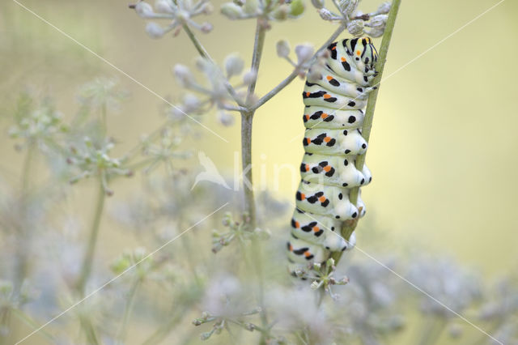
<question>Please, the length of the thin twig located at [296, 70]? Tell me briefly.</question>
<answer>Probably 1.9 cm.</answer>
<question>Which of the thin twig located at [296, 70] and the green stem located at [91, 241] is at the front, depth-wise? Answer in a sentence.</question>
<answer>That's the thin twig.</answer>
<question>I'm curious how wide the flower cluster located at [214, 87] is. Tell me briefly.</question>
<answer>Just about 1.3 cm.</answer>
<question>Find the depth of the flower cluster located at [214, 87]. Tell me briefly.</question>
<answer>Roughly 10.8 cm from the viewpoint.</answer>
